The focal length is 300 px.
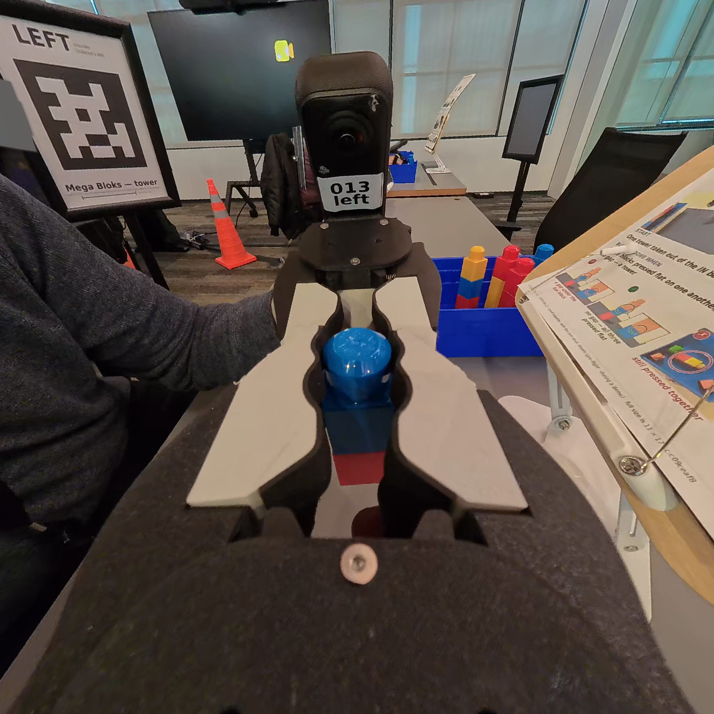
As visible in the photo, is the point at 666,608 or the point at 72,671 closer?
the point at 72,671

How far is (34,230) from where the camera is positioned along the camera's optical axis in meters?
0.272

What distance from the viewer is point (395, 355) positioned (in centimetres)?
12.1

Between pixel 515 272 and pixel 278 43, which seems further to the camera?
pixel 278 43

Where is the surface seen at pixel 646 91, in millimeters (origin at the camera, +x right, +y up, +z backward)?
(3630, 3327, -3757)

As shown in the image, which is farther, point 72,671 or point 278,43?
point 278,43

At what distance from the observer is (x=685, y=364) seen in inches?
7.29

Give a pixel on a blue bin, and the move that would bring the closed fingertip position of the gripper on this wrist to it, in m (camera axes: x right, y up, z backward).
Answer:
[486, 332], offset (0.205, 0.028, -0.331)

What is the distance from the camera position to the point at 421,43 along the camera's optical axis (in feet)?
12.319

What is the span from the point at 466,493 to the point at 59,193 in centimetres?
85.1

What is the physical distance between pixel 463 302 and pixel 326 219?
461 mm

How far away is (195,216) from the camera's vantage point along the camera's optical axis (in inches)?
170.63

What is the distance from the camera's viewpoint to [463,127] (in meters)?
4.246

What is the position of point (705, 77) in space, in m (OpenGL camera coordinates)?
(4.264, 3.418, -3.664)

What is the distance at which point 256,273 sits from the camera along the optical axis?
8.837 ft

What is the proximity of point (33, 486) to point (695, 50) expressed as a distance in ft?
21.529

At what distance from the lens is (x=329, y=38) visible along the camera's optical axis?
2.764m

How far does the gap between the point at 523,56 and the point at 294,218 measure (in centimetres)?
405.1
